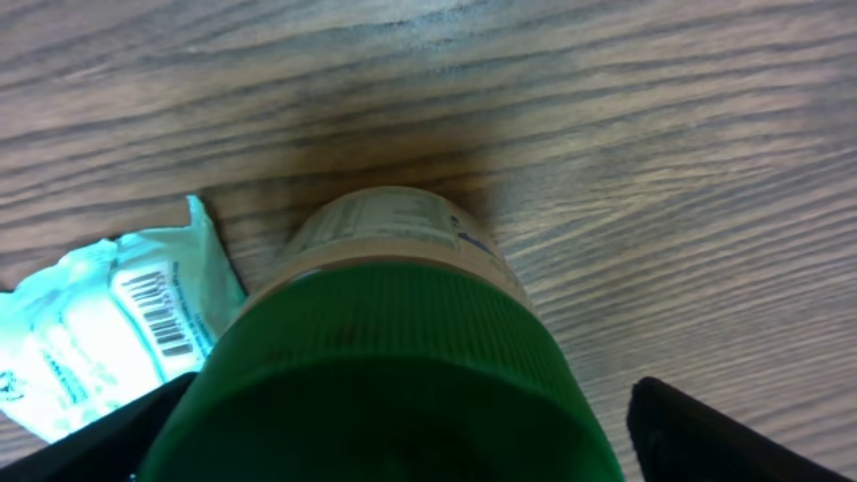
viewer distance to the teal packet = 11.3 cm
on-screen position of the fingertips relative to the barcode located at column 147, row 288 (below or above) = Below
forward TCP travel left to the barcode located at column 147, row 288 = 2.3 cm
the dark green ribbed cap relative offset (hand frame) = Left: 0.4 cm, up: 3.3 cm, back: 3.0 cm
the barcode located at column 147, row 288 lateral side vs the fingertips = Left
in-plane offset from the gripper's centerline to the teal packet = Left: 8.1 cm, up: 0.4 cm
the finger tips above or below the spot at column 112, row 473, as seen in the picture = Above
